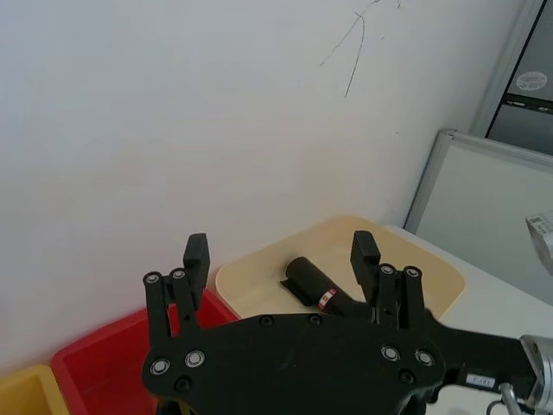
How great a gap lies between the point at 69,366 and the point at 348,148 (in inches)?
19.32

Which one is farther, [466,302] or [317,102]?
[466,302]

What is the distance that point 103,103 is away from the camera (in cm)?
28.4

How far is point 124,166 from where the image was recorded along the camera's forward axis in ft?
1.054

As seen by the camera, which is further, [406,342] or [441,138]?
[441,138]

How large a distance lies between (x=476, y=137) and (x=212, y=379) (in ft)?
2.880

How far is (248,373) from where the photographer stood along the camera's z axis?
0.096 m

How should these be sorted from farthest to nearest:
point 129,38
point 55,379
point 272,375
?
1. point 55,379
2. point 129,38
3. point 272,375

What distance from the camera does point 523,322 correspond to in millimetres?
574

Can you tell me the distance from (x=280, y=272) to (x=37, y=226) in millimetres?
369

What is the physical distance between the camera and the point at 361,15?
464 millimetres

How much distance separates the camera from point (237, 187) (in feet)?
1.436

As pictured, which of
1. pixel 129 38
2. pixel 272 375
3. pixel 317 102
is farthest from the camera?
pixel 317 102

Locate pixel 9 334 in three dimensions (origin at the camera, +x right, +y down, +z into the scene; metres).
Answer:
(-0.246, 0.113, 0.310)

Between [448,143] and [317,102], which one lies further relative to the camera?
[448,143]

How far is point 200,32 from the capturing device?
317 millimetres

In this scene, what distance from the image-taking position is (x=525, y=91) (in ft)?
2.991

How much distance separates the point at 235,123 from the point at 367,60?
0.850 ft

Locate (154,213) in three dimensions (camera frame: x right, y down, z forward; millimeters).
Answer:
(-132, 2, 365)

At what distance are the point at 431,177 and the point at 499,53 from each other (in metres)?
0.400

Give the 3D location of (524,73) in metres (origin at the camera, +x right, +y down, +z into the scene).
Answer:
(0.662, -0.369, 0.904)

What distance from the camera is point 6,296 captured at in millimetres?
295

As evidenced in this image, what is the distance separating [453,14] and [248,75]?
1.660 ft
